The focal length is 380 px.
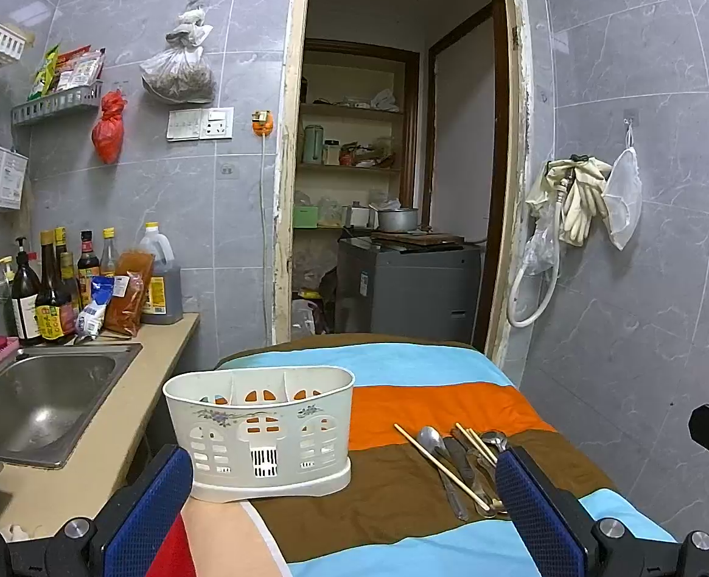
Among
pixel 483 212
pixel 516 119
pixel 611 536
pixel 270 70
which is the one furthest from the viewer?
pixel 483 212

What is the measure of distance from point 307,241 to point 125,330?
1603mm

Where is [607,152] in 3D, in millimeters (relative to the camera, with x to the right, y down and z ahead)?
(701, -410, 829)

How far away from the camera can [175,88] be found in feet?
2.393

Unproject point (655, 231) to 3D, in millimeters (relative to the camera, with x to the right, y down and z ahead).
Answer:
(733, -171, 692)

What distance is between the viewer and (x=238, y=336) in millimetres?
989

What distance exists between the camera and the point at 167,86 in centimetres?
72.0

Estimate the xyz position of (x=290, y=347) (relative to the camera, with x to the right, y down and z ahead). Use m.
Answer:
(-0.125, 0.114, 0.720)

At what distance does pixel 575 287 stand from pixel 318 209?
1609 mm

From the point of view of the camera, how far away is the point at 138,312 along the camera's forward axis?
30.36 inches

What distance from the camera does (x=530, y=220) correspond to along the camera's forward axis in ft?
3.594

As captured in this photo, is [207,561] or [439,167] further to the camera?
[439,167]

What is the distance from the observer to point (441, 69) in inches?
74.19

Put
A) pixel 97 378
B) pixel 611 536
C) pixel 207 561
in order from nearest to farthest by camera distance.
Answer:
pixel 611 536
pixel 207 561
pixel 97 378

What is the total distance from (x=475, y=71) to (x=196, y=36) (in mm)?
1331

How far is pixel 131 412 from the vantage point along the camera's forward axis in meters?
0.460

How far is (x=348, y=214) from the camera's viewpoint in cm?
223.0

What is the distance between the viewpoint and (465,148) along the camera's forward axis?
1.701 meters

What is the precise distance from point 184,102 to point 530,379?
4.425ft

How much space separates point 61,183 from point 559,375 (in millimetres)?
1572

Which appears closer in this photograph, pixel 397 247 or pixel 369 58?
pixel 397 247

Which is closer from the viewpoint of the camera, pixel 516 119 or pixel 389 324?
pixel 516 119

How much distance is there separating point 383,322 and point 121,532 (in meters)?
1.426
